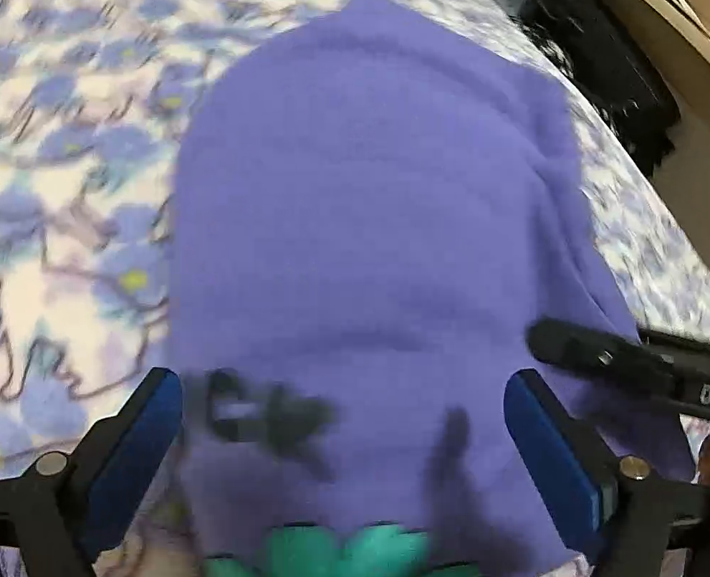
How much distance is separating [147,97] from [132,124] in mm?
34

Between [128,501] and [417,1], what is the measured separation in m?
0.700

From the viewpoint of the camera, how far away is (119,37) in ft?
0.973

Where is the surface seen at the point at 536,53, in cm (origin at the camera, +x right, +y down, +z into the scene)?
(31.6, -39.5, 63.4)

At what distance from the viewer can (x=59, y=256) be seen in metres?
0.200

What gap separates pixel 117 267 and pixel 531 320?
20.3 centimetres

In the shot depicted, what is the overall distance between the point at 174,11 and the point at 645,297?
0.554 meters

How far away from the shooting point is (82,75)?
0.264 m

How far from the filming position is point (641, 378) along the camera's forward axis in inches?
5.39

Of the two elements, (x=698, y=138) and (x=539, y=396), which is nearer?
(x=539, y=396)

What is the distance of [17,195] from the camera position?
20.2 centimetres

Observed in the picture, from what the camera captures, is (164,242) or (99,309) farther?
(164,242)

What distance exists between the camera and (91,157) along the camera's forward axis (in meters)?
0.236

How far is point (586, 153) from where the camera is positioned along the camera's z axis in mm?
516

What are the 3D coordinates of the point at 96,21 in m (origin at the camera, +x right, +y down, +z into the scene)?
(-0.233, -0.238, 0.294)

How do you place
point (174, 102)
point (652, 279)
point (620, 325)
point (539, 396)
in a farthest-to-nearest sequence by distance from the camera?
point (652, 279) > point (174, 102) > point (620, 325) > point (539, 396)

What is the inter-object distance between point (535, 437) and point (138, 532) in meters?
0.159

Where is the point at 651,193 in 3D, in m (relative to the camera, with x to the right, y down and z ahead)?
(0.455, -0.136, 0.554)

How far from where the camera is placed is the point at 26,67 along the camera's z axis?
9.62 inches

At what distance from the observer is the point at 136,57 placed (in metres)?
0.294

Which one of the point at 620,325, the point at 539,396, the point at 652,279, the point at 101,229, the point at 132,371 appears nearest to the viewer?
the point at 539,396

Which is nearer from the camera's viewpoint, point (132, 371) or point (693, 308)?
point (132, 371)

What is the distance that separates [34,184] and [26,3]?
9.77 inches
